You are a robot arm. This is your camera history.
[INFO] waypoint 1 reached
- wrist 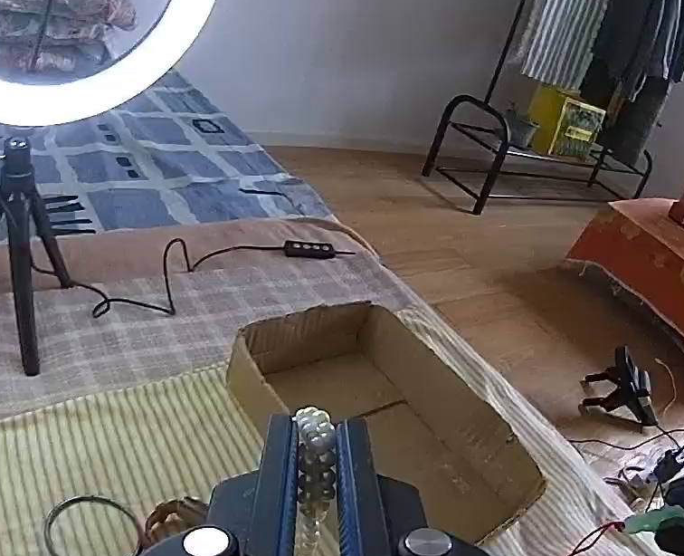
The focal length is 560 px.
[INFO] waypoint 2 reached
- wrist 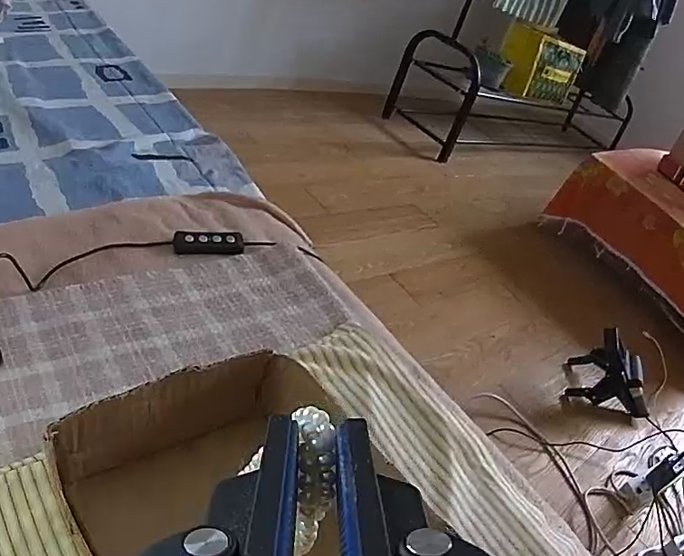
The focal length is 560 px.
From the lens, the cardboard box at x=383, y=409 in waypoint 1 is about 519 mm away.
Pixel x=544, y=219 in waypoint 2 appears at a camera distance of 1622 mm.
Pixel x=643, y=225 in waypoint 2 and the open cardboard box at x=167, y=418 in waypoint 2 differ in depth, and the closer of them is the open cardboard box at x=167, y=418 in waypoint 2.
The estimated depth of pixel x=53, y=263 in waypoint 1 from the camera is 506 mm.
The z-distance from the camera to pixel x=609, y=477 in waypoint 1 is 1011 mm.
